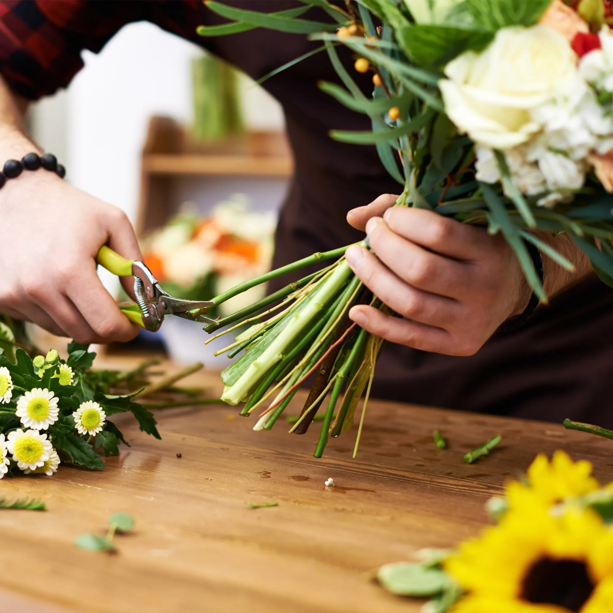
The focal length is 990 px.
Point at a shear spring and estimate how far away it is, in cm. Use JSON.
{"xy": [141, 296], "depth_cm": 61.5}
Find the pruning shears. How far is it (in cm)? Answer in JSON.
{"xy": [150, 293], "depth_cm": 60.5}
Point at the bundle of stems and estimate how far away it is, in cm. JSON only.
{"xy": [301, 348], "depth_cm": 56.5}
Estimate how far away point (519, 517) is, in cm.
40.8
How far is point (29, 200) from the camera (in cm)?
63.0
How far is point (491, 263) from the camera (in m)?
0.52
